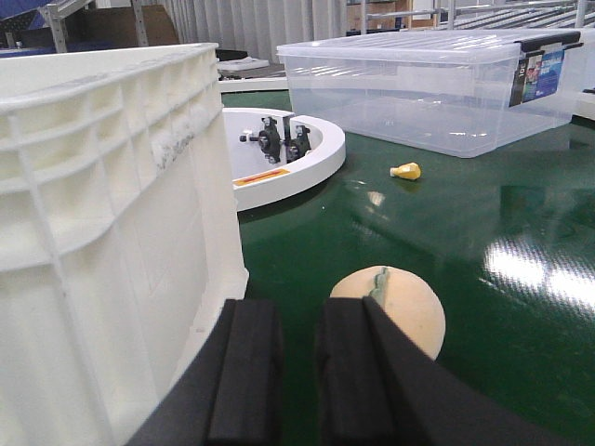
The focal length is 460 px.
Please estimate how far point x=526, y=257 lies from point x=401, y=401. Measure in cm. A rough figure will do. Format: JSON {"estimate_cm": 43}
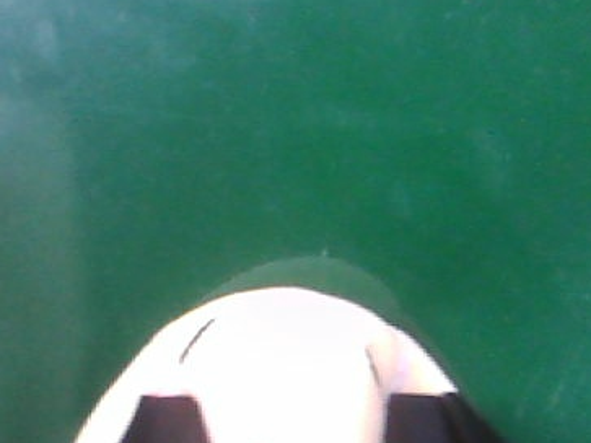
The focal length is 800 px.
Please estimate how far point x=298, y=310 lies from point x=274, y=181. Measure in cm. A rough figure will do. Format: JSON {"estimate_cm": 3}
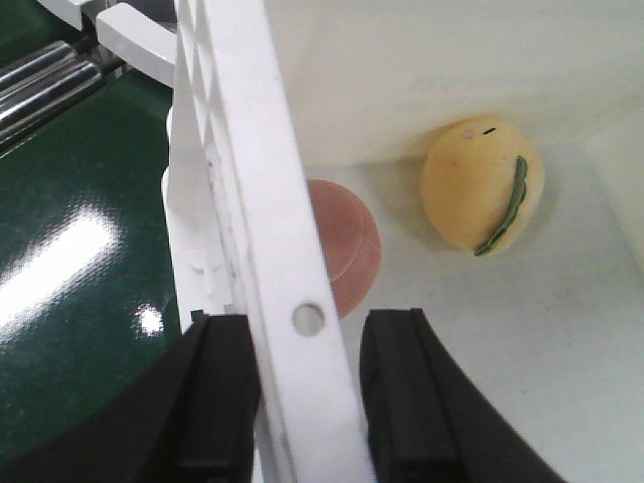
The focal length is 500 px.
Please estimate how far point x=269, y=227 lies from point x=173, y=424. Measure in cm. A rough figure will do. Format: JSON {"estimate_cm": 4}
